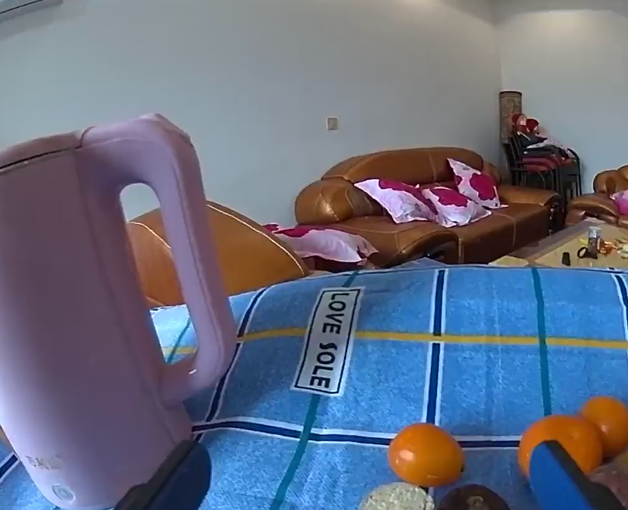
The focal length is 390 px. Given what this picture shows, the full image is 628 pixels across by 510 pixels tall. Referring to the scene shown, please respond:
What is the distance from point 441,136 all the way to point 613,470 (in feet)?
11.46

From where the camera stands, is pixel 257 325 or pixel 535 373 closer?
pixel 535 373

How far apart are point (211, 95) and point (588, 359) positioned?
2.29 metres

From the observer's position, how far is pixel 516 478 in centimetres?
16.0

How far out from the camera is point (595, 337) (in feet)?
0.73

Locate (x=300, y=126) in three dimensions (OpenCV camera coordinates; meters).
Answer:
(-0.109, -0.853, 2.464)

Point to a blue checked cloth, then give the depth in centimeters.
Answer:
(474, 357), 24.1 centimeters

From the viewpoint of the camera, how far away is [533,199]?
9.275 ft

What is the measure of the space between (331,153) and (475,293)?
247.3cm

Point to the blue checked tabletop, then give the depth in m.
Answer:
(443, 344), 0.253 m

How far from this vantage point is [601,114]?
2.97 metres

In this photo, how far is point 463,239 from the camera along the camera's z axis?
202.4cm

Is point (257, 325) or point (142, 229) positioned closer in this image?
point (257, 325)

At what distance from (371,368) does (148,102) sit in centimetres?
213.4

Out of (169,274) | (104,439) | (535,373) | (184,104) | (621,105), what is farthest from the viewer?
(621,105)

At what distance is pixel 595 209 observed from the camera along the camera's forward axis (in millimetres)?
2545

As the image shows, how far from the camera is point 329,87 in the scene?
2550 millimetres

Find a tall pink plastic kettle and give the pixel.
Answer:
(65,313)

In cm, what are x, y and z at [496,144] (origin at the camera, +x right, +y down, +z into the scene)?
(190.6, -128.9, 376.3)

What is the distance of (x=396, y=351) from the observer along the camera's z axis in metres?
0.26
